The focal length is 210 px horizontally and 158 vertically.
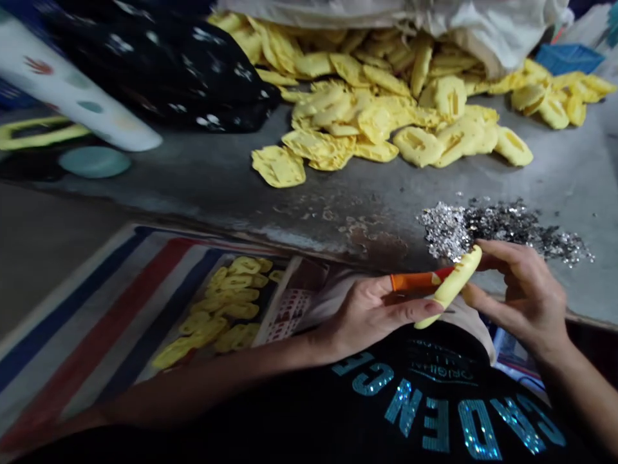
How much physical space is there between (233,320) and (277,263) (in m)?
0.32

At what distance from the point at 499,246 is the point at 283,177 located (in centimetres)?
34.9

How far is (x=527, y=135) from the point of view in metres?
0.33

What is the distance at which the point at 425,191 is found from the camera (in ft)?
1.06

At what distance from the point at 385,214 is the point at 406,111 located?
0.33 meters

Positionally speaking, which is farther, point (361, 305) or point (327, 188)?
point (327, 188)

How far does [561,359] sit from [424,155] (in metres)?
0.40

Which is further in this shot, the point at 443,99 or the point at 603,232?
the point at 443,99

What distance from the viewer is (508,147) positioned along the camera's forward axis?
0.946 ft

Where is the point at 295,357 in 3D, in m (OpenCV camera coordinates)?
(-0.009, 0.145, 0.205)

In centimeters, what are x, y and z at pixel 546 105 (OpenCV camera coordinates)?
(52.0, -39.9, 30.6)

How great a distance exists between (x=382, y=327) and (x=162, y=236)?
2.916 ft

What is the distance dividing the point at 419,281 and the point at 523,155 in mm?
419

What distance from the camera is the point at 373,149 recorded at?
0.38 metres

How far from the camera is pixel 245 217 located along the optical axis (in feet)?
1.26

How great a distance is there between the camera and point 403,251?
28.3cm

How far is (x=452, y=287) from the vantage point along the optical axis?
141mm

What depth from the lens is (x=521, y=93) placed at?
35.7 cm

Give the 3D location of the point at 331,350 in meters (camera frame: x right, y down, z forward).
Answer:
(0.019, 0.135, 0.190)

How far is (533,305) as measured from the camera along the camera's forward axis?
114 mm
